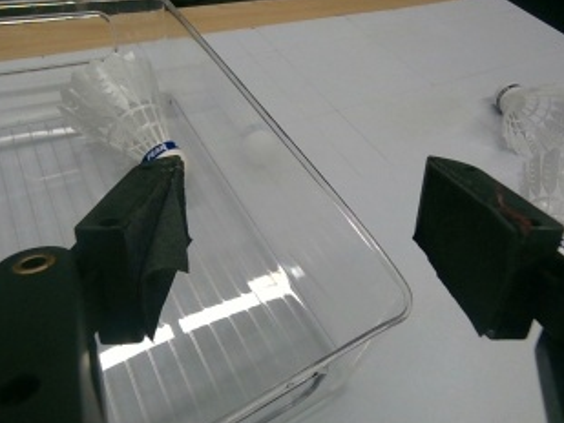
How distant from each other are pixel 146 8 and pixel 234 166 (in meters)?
0.119

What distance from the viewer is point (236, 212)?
0.249 meters

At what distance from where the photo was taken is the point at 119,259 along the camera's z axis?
0.075 meters

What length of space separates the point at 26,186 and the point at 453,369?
26.3cm

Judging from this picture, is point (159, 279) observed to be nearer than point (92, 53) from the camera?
Yes

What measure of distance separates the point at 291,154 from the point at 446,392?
14.0 centimetres

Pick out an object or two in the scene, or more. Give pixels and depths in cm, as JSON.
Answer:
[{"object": "tray", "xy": [13, 201], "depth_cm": 23.0}]

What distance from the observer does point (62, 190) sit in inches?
9.46

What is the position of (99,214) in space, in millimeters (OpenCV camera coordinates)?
(-36, 1, 78)

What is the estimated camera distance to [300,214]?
25.7 cm

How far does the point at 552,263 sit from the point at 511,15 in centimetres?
58.2

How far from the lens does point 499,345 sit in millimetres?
216

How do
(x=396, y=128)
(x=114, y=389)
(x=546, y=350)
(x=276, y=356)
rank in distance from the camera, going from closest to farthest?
(x=546, y=350) → (x=114, y=389) → (x=276, y=356) → (x=396, y=128)

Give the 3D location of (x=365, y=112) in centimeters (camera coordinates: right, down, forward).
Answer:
(7.2, -8.6, 34.1)

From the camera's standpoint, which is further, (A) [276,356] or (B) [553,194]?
(B) [553,194]

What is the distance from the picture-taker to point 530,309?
8.0 centimetres

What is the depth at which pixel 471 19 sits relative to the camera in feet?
1.666

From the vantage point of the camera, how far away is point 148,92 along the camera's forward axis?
239mm
